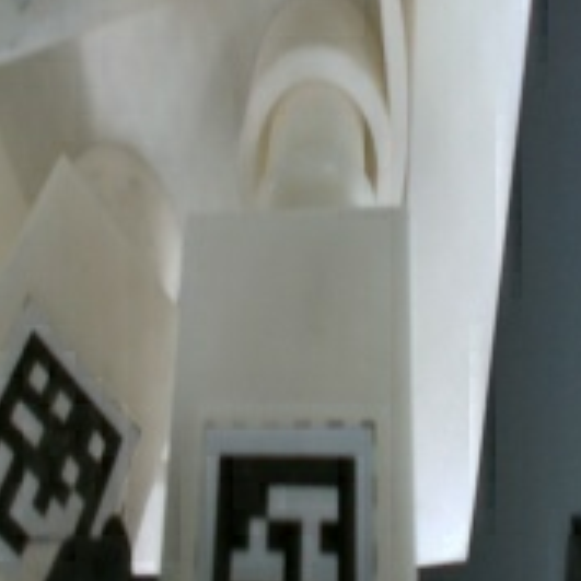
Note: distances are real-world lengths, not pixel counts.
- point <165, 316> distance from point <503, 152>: 75 mm
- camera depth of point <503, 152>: 101 mm
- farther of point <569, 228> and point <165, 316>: point <569, 228>
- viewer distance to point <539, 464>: 168 mm
